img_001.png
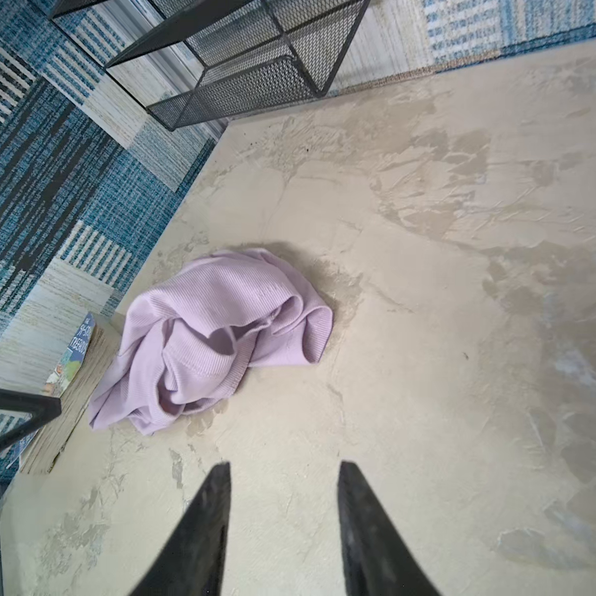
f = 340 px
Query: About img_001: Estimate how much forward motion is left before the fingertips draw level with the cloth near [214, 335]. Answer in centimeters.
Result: 17.9 cm
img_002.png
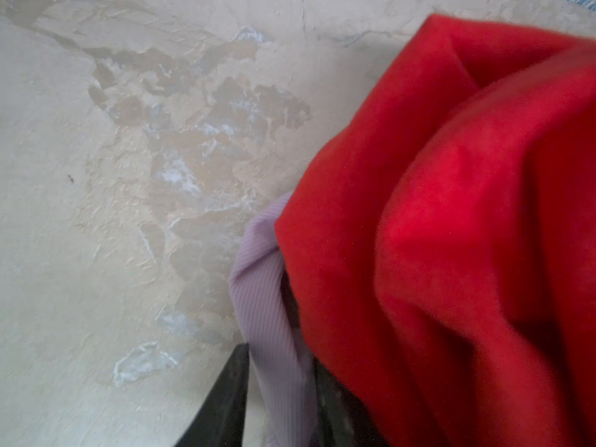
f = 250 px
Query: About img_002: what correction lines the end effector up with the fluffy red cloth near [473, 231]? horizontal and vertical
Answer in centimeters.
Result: right by 4.2 cm, up by 6.1 cm
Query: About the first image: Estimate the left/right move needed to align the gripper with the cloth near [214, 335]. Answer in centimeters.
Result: left by 5.6 cm
